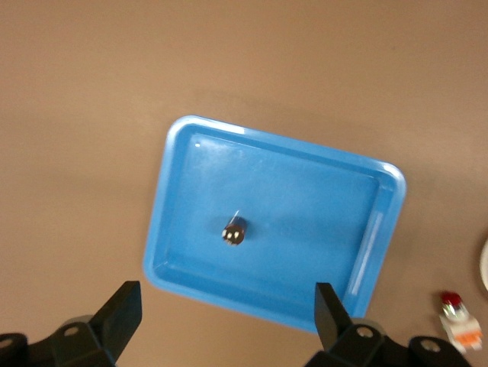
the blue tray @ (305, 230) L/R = right
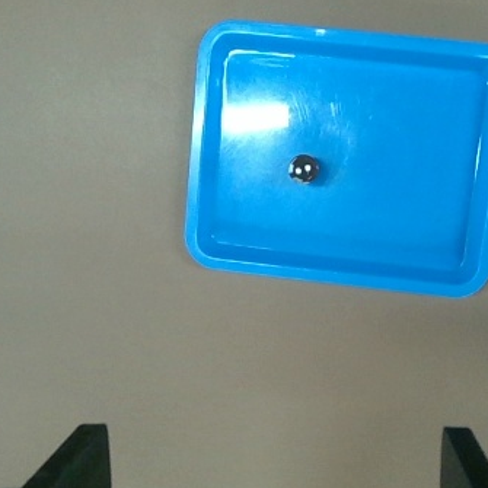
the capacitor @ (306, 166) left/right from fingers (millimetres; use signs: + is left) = -6
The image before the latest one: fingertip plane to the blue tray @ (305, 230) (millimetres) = 276
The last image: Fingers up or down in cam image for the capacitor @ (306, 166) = up
